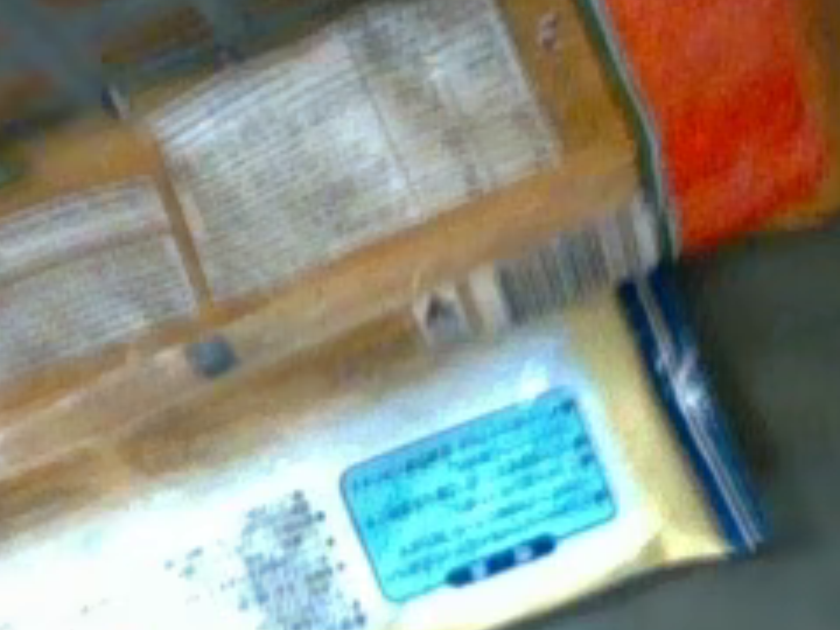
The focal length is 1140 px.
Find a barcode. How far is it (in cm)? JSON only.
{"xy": [607, 253], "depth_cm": 26.2}
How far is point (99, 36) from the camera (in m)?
0.235
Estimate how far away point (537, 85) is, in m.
0.255
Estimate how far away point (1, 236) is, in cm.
25.2
